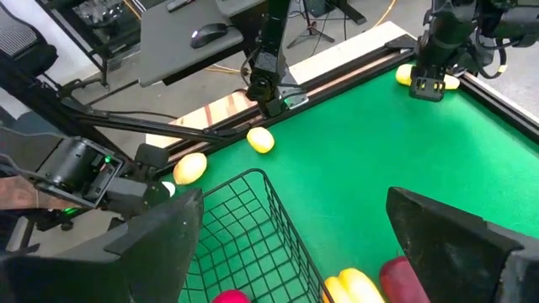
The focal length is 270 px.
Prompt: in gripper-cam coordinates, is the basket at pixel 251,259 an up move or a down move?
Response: Down.

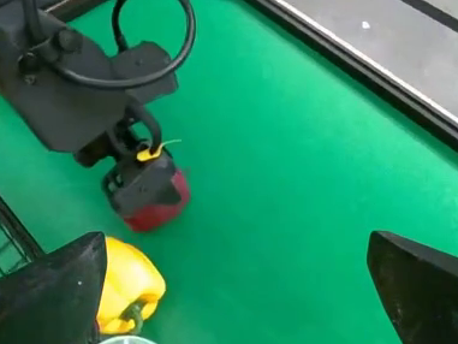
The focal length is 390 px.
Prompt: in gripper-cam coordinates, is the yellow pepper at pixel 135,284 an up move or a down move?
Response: Down.

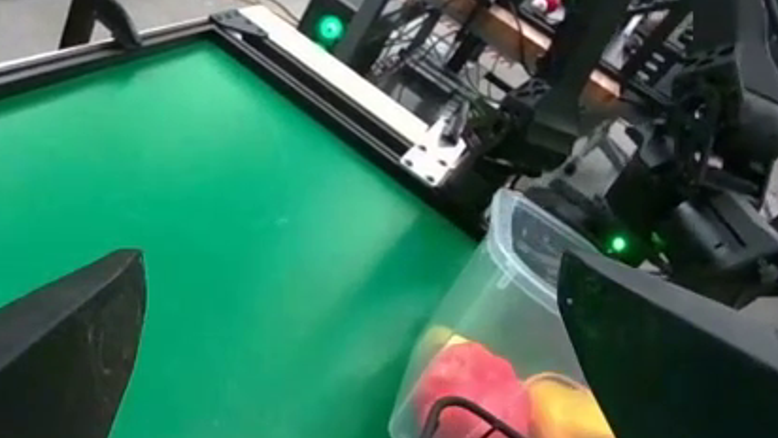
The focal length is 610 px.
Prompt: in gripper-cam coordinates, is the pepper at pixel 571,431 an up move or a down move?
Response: Down.

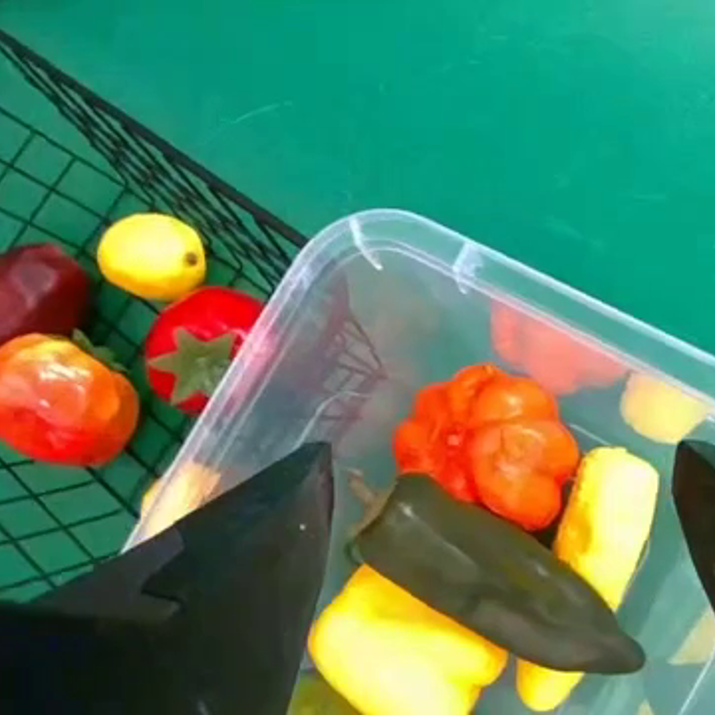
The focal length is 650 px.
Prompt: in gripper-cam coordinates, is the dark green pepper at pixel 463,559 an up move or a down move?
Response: Down.

